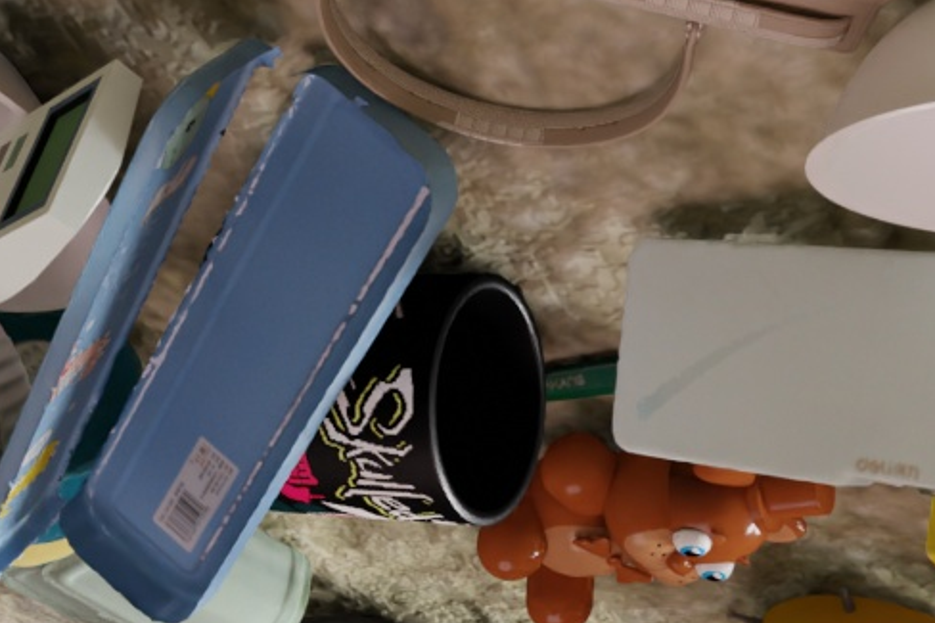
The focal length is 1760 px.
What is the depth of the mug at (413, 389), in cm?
58.1
